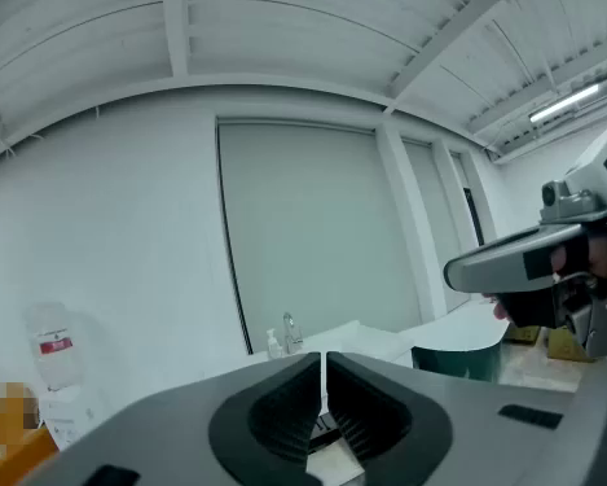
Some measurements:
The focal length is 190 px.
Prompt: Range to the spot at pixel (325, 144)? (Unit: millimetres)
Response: 1681

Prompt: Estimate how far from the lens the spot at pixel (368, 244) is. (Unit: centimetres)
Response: 158.7

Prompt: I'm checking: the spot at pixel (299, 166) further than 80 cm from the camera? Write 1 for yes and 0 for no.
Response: 1

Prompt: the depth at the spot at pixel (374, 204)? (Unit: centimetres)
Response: 170.0

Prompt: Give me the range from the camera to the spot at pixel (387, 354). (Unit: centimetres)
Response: 75.1

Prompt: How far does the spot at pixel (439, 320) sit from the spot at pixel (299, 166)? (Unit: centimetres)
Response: 173.7

